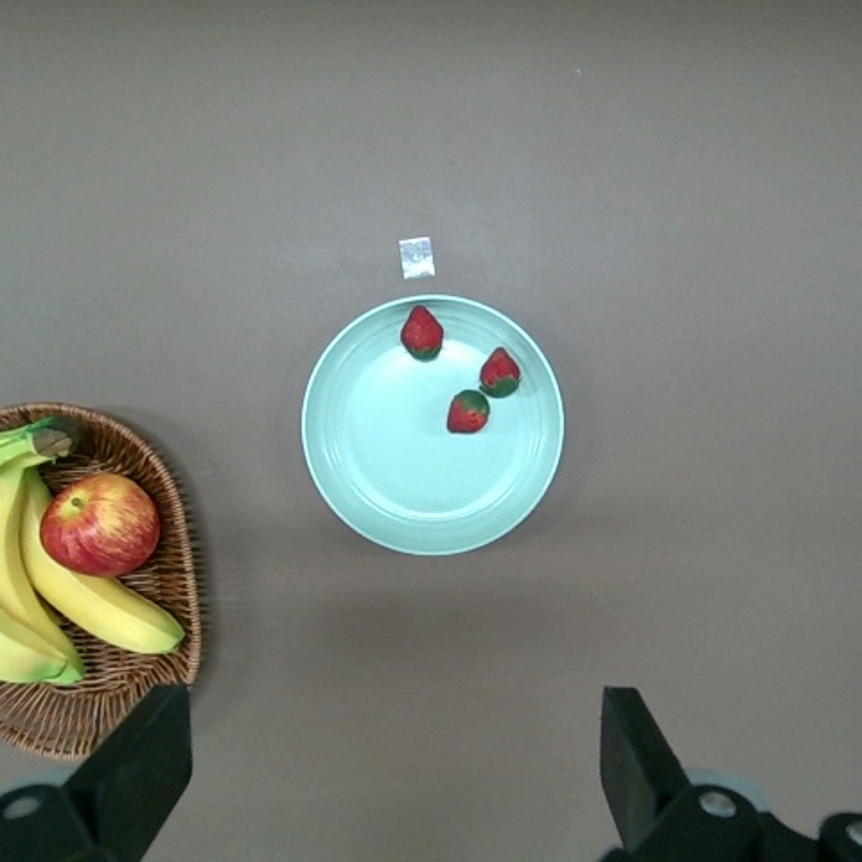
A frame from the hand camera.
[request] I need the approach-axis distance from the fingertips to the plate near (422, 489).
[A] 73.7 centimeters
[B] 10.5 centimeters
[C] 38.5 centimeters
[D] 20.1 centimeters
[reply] [C]
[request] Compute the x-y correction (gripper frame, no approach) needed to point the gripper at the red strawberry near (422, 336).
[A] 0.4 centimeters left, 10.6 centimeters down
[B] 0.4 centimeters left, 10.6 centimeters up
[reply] [B]
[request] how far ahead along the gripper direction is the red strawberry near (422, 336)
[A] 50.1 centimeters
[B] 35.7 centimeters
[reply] [B]
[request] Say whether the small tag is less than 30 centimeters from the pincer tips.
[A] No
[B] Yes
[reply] [A]
